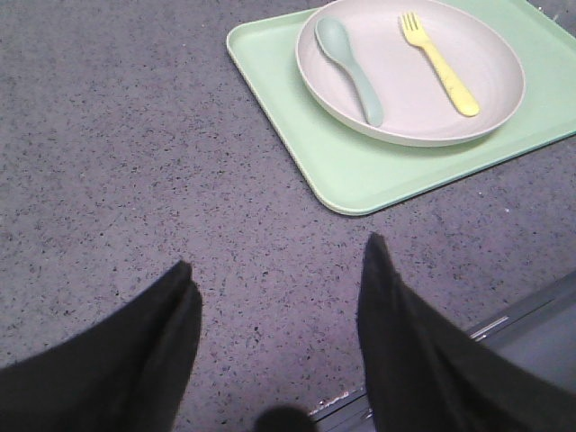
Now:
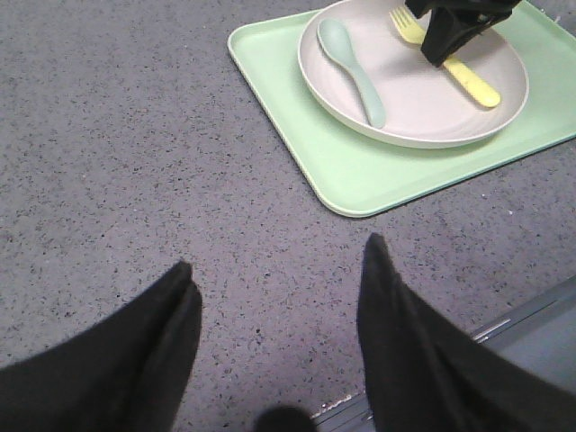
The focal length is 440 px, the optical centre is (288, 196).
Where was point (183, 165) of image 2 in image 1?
[181, 163]
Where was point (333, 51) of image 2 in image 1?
[331, 50]
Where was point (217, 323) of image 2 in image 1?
[215, 321]
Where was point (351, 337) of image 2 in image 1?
[348, 335]
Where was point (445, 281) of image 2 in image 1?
[441, 278]
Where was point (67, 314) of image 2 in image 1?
[66, 312]
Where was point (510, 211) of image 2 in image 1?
[507, 209]
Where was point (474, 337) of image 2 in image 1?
[472, 336]
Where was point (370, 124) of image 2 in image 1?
[367, 123]
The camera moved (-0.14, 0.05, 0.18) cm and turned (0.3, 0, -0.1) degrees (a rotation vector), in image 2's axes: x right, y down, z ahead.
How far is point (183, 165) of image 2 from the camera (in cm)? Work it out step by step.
In image 1: (181, 163)
Lens distortion: small
Corrected for the turn = (181, 163) rotated by (-0.3, 0, 0.1) degrees = (181, 165)
Parallax in x = 181 - 183 = -2 px, too small to triangulate
Estimated depth: about 37.8 cm
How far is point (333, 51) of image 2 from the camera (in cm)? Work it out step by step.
In image 1: (331, 50)
Lens distortion: small
Corrected for the turn = (331, 50) rotated by (-0.3, 0, 0.1) degrees = (331, 53)
Parallax in x = 331 - 333 = -2 px, too small to triangulate
Estimated depth: about 45.7 cm
